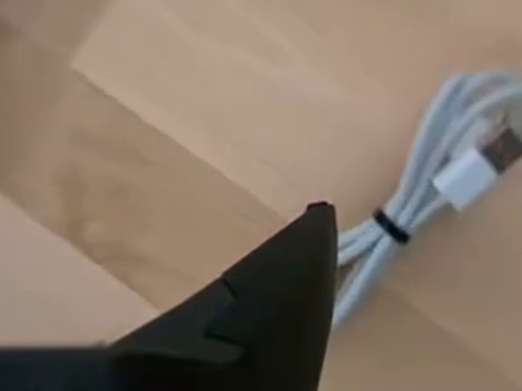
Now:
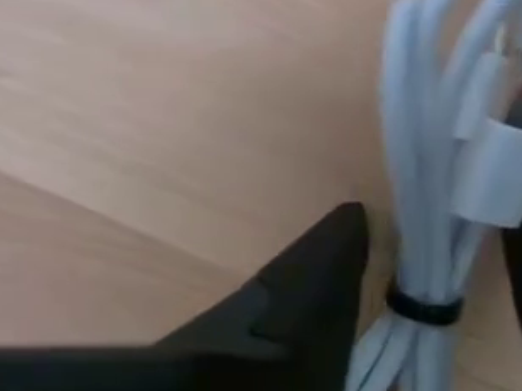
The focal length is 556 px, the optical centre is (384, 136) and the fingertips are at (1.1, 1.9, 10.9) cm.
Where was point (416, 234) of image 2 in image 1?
[408, 186]
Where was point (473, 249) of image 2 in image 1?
[431, 210]
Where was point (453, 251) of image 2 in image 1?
[421, 204]
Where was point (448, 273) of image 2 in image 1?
[412, 214]
